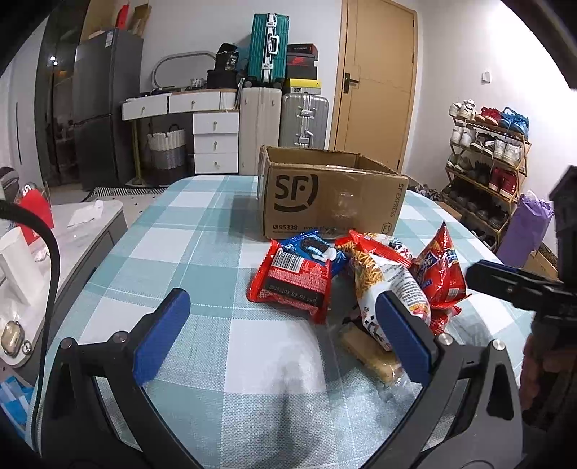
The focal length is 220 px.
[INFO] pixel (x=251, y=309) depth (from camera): 23.7 centimeters
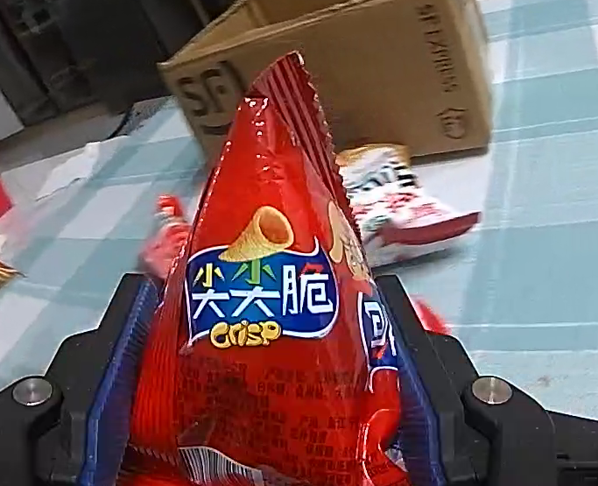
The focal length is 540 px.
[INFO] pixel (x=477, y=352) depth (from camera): 23.5 centimeters
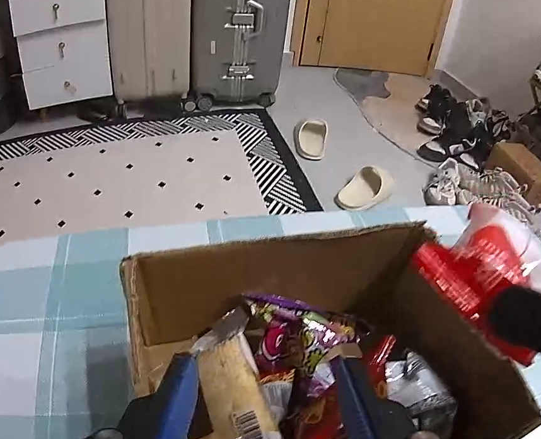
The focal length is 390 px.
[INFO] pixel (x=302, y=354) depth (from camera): 27.0 centimeters
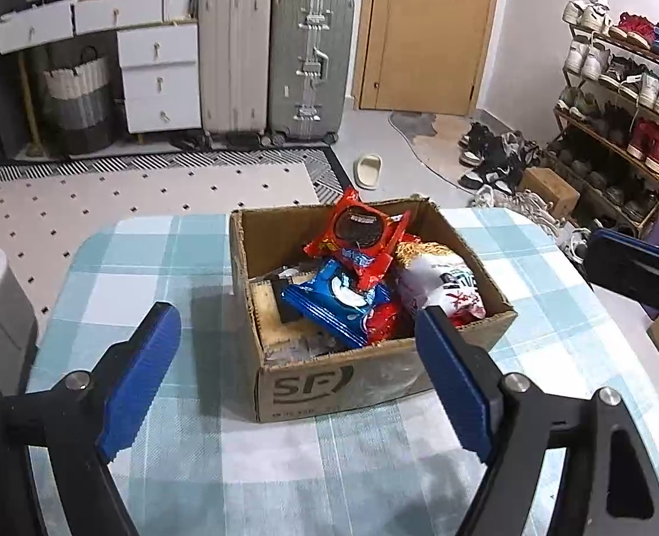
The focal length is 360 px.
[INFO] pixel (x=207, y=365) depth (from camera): 35.3 centimeters
